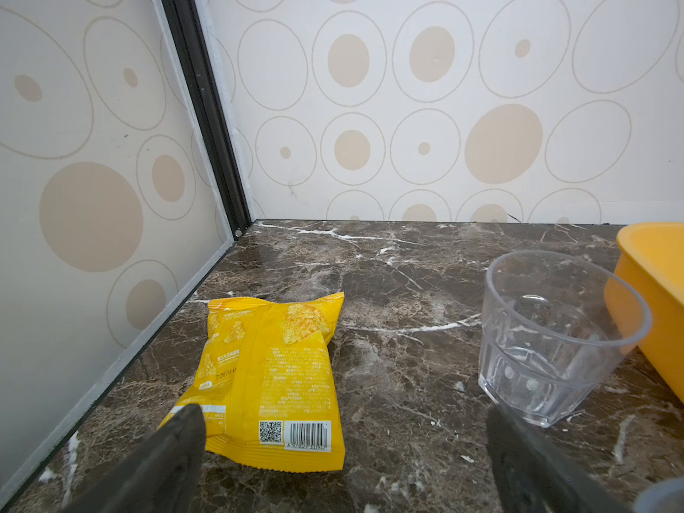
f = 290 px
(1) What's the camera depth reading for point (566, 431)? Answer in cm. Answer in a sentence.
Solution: The depth is 19.5 centimetres.
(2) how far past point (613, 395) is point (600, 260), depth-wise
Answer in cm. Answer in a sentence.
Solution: It's 12.9 centimetres deeper.
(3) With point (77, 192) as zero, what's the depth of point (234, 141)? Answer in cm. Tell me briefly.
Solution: by 20.3 centimetres
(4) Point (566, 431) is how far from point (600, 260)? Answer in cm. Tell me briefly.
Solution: About 23.7 centimetres.
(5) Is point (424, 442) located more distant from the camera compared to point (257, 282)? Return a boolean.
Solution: false
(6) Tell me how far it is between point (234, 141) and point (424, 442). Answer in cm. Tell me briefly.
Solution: Approximately 47.4 centimetres.
